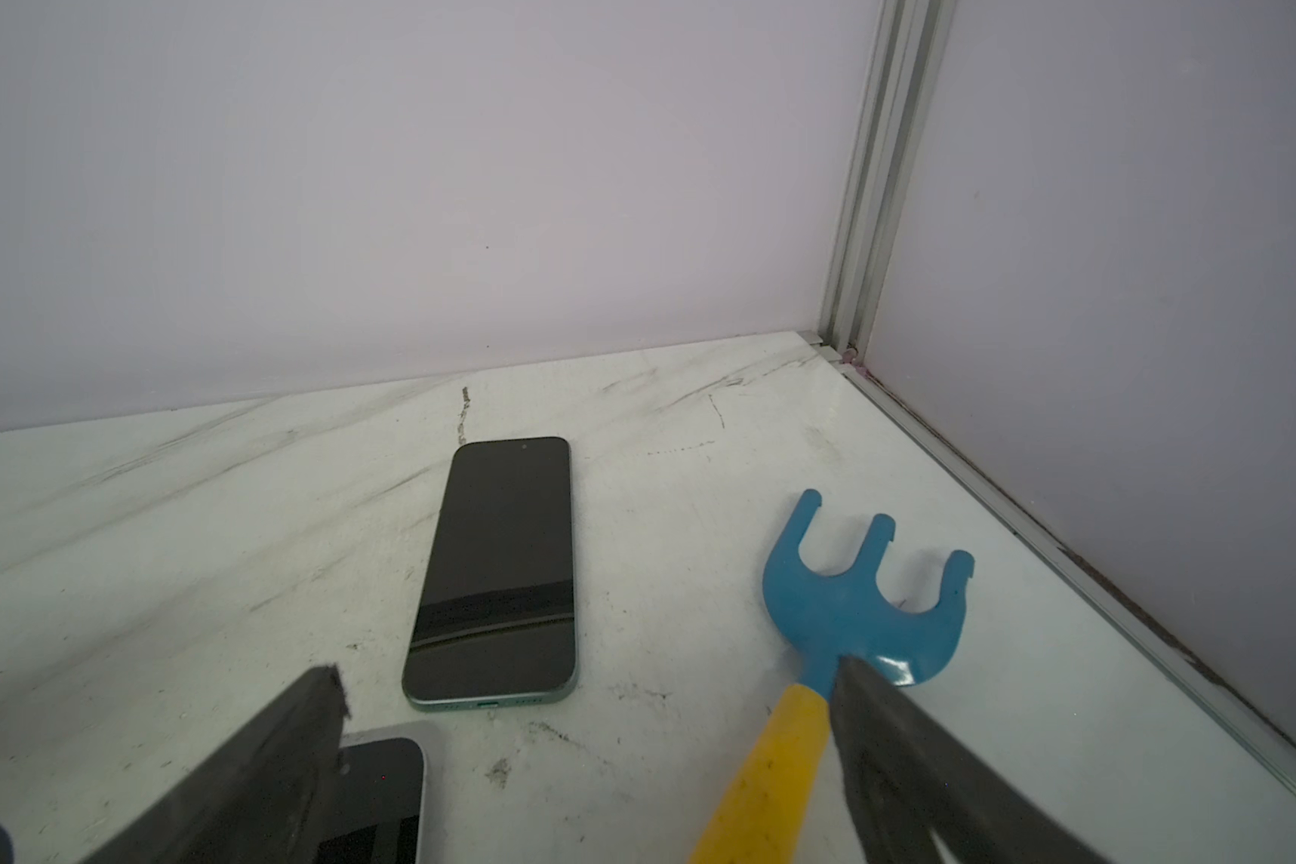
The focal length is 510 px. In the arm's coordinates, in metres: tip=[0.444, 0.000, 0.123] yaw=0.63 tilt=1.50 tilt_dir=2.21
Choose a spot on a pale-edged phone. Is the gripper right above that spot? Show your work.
Pale-edged phone: pixel (377, 791)
Spot straight below the gripper: below the image
Offset right in the image ≈ -0.074 m
Offset up in the image ≈ 0.028 m
Image right, in the arm's axes = (cos(yaw), sin(yaw)) = (cos(0.63), sin(0.63)) = (0.808, 0.589)
Image up, in the arm's axes = (-sin(yaw), cos(yaw)) = (-0.589, 0.808)
Move = offset right × image right + offset up × image up = -0.074 × (0.808, 0.589) + 0.028 × (-0.589, 0.808) = (-0.076, -0.021) m
Target = tip + move = (0.444, 0.000) + (-0.076, -0.021) = (0.368, -0.021) m
Length of the move = √((-0.076)² + (-0.021)²) = 0.079 m
Lined up (within 0.02 m)? 0.079 ≥ 0.02, so no
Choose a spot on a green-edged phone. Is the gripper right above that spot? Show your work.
Green-edged phone: pixel (494, 578)
Spot straight below the gripper: below the image
Offset right in the image ≈ -0.046 m
Offset up in the image ≈ 0.109 m
Image right, in the arm's axes = (cos(yaw), sin(yaw)) = (cos(0.63), sin(0.63)) = (0.808, 0.589)
Image up, in the arm's axes = (-sin(yaw), cos(yaw)) = (-0.589, 0.808)
Move = offset right × image right + offset up × image up = -0.046 × (0.808, 0.589) + 0.109 × (-0.589, 0.808) = (-0.101, 0.061) m
Target = tip + move = (0.444, 0.000) + (-0.101, 0.061) = (0.343, 0.061) m
Length of the move = √((-0.101)² + 0.061²) = 0.118 m
Lined up (within 0.02 m)? 0.118 ≥ 0.02, so no
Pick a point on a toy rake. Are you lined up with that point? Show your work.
Toy rake: pixel (860, 610)
Spot straight below the gripper: below the image
Offset right in the image ≈ 0.105 m
Offset up in the image ≈ 0.078 m
Image right, in the arm's axes = (cos(yaw), sin(yaw)) = (cos(0.63), sin(0.63)) = (0.808, 0.589)
Image up, in the arm's axes = (-sin(yaw), cos(yaw)) = (-0.589, 0.808)
Move = offset right × image right + offset up × image up = 0.105 × (0.808, 0.589) + 0.078 × (-0.589, 0.808) = (0.039, 0.125) m
Target = tip + move = (0.444, 0.000) + (0.039, 0.125) = (0.483, 0.125) m
Length of the move = √(0.039² + 0.125²) = 0.131 m
Lined up (within 0.02 m)? 0.131 ≥ 0.02, so no
